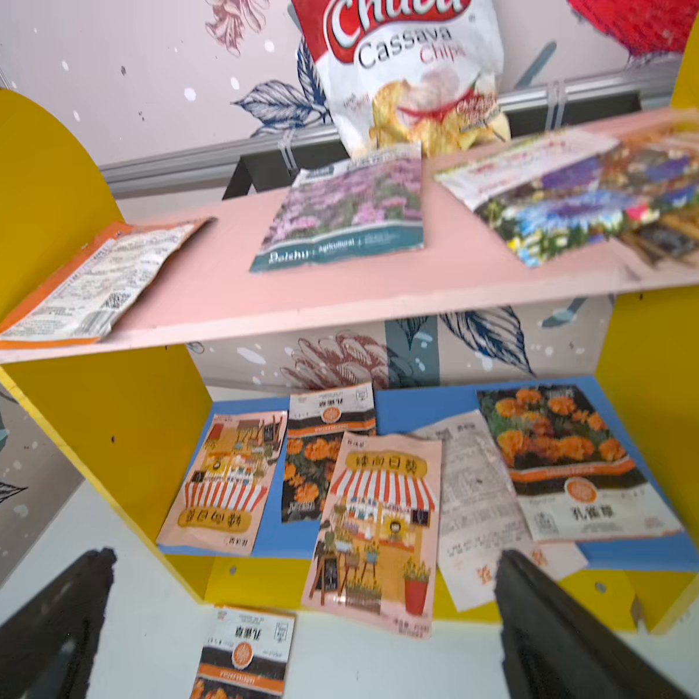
the bag near (x=406, y=59) vert. offset from the gripper axis, wrist cam (cm) = up: 14.3
the bag near (x=406, y=59) offset left or right of the gripper (cm) = right: 9.2
the bag near (x=406, y=59) offset from the gripper tips along pointing direction (cm) = 34.8
